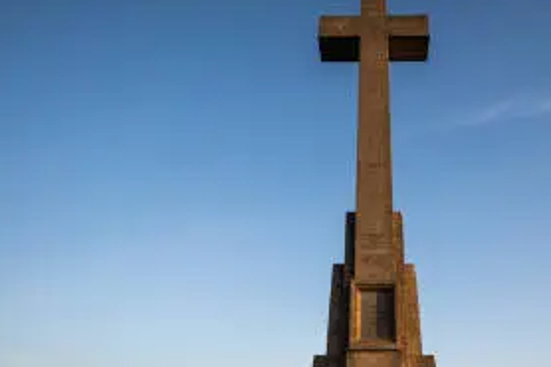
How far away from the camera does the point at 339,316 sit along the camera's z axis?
43.1 feet

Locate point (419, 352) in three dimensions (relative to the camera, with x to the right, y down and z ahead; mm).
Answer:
(4085, 4745, 12357)

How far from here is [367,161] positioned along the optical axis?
47.0 ft

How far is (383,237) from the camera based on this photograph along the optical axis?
1324 cm

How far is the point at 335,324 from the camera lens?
1310 cm

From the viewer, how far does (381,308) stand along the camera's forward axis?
1259 cm

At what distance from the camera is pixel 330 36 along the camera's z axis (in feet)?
55.6

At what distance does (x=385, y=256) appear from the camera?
12939 millimetres

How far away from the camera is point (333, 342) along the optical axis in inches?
510

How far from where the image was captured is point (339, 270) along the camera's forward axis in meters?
13.9
